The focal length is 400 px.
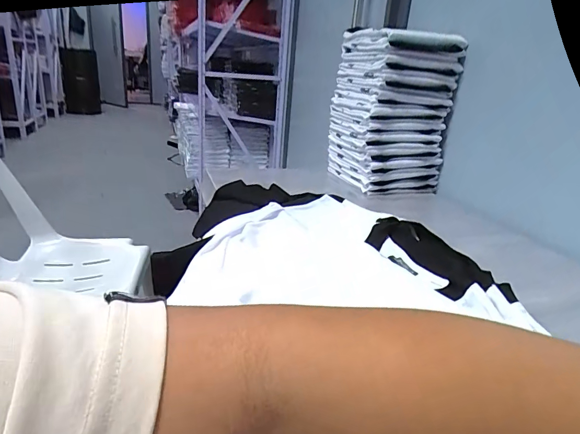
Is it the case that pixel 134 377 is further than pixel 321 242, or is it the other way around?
pixel 321 242

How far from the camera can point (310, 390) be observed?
14.9 cm

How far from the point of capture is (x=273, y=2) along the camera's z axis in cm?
248.7

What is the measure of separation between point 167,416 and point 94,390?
2.6 cm

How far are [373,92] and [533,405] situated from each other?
0.96m

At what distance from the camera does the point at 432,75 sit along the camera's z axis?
1.03 meters

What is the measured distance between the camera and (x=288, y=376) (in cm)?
15.0

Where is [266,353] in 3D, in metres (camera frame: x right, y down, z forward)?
(-0.009, 0.053, 0.154)

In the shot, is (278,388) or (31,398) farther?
(278,388)

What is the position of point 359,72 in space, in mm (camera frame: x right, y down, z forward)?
(190, -393, 1075)

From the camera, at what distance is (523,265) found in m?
0.83

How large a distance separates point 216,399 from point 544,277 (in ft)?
2.77

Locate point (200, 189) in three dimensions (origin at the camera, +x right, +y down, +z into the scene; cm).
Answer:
(-60.3, -18.6, 267.4)

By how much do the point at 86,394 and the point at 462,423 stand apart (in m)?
0.13

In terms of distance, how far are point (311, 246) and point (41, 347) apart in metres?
0.57

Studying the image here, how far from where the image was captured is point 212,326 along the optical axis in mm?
166

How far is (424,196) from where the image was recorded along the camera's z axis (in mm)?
1111

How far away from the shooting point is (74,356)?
0.14m

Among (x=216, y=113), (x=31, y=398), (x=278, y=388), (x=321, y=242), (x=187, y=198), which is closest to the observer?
(x=31, y=398)

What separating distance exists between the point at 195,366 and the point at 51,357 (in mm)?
48

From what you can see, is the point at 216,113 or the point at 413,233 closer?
the point at 413,233

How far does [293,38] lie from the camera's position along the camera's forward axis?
2718 millimetres

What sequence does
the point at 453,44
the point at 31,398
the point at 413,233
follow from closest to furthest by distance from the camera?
the point at 31,398, the point at 413,233, the point at 453,44
